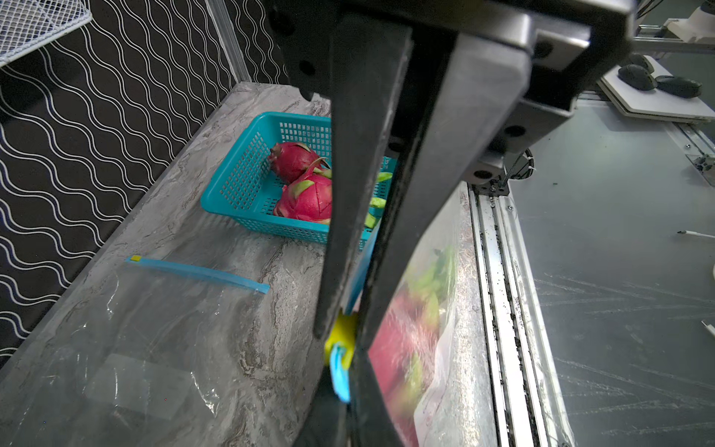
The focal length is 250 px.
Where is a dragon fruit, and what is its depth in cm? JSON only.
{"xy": [291, 157], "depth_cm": 50.1}
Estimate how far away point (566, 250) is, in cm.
45.5
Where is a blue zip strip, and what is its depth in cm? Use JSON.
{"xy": [182, 269], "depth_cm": 45.9}
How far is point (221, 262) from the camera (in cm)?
46.4
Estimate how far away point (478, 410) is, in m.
0.334
